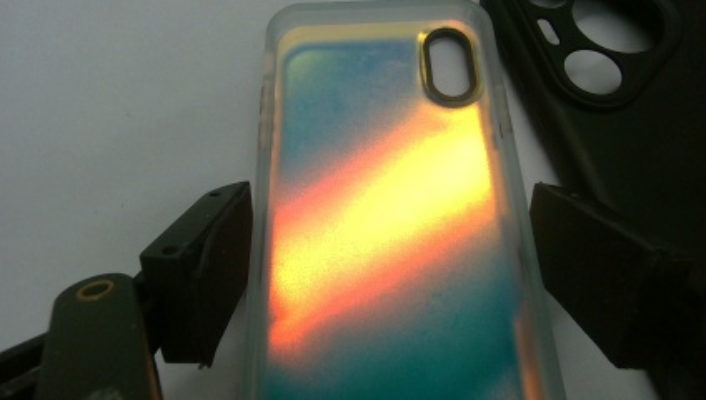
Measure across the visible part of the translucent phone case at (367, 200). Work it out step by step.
Physical size ≈ 6.8 cm
Opposite edges: (257, 200), (525, 200)
Size in pixels = 525 − 257 = 268 px
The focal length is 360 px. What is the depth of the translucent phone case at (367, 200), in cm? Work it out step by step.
Depth = focal length × physical size ÷ size in pixels = 360 × 6.8 ÷ 268 = 9.1 cm
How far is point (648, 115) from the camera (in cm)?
10.5
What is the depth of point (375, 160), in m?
0.094
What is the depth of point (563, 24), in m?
0.116
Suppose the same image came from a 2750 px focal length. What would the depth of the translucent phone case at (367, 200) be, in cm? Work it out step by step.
Depth = focal length × physical size ÷ size in pixels = 2750 × 6.8 ÷ 268 = 69.8 cm
